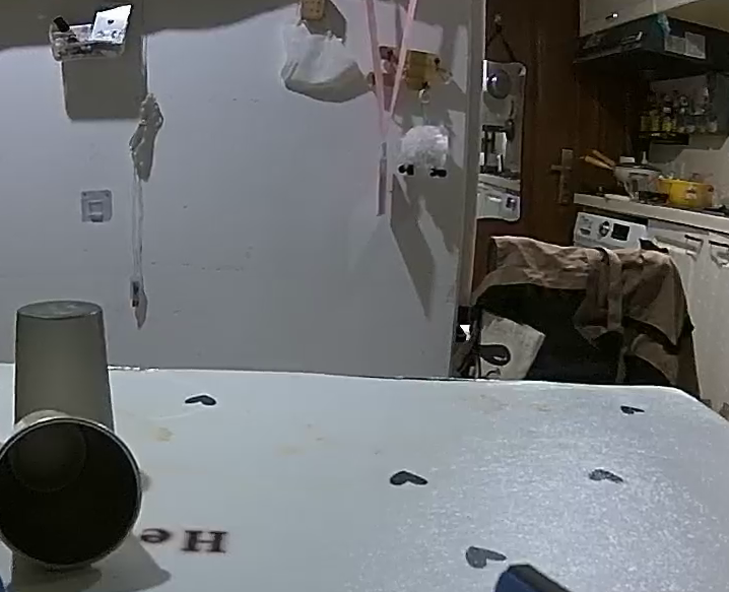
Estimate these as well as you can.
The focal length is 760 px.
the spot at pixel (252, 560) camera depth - 0.401 meters
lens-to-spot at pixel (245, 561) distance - 0.401 meters
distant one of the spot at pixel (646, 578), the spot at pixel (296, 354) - the spot at pixel (296, 354)
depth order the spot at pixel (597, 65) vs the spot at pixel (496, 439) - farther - the spot at pixel (597, 65)
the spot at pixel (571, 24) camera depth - 3.452 meters
